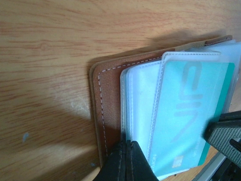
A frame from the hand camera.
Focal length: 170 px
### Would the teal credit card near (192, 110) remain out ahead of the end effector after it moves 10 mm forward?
yes

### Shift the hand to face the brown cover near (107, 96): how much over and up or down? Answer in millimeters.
left: 9 and up: 34

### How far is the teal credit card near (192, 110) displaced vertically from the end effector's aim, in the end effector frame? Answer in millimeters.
up: 12

